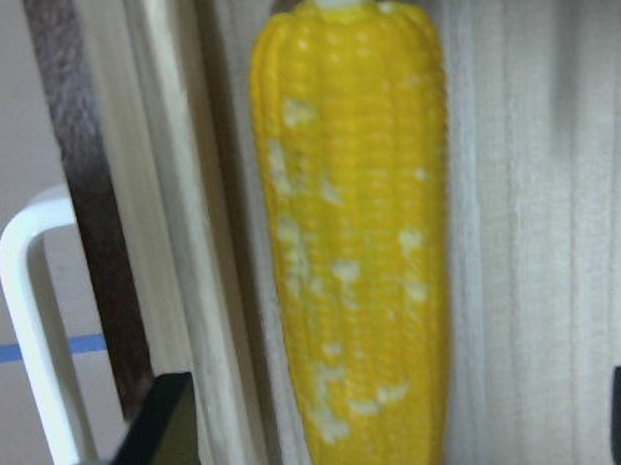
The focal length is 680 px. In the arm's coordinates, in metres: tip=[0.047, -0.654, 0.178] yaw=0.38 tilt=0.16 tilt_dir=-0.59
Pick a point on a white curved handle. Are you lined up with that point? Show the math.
White curved handle: at (31, 303)
Where the gripper would land: (388, 352)
Error right in the picture: about -0.090 m
Error up in the picture: about 0.014 m
Picture right, in the arm's axes = (cos(yaw), sin(yaw)) = (cos(0.38), sin(0.38)) = (0.929, 0.371)
Picture up, in the arm's axes = (-sin(yaw), cos(yaw)) = (-0.371, 0.929)
Move = error right * picture right + error up * picture up = -0.090 * (0.929, 0.371) + 0.014 * (-0.371, 0.929) = (-0.089, -0.020) m
Goal = tip + move = (0.047, -0.654) + (-0.089, -0.020) = (-0.042, -0.674) m
Length of the move = sqrt((-0.089)^2 + (-0.020)^2) = 0.091 m
Lined up (within 0.02 m)? 0.091 >= 0.02, so no
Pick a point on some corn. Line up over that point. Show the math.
Corn: at (348, 81)
Where the gripper would land: (388, 352)
Error right in the picture: about -0.010 m
Error up in the picture: about 0.071 m
Picture right, in the arm's axes = (cos(yaw), sin(yaw)) = (cos(0.38), sin(0.38)) = (0.929, 0.371)
Picture up, in the arm's axes = (-sin(yaw), cos(yaw)) = (-0.371, 0.929)
Move = error right * picture right + error up * picture up = -0.010 * (0.929, 0.371) + 0.071 * (-0.371, 0.929) = (-0.036, 0.062) m
Goal = tip + move = (0.047, -0.654) + (-0.036, 0.062) = (0.011, -0.592) m
Length of the move = sqrt((-0.036)^2 + 0.062^2) = 0.072 m
Lined up already (within 0.02 m)? 0.072 >= 0.02, so no
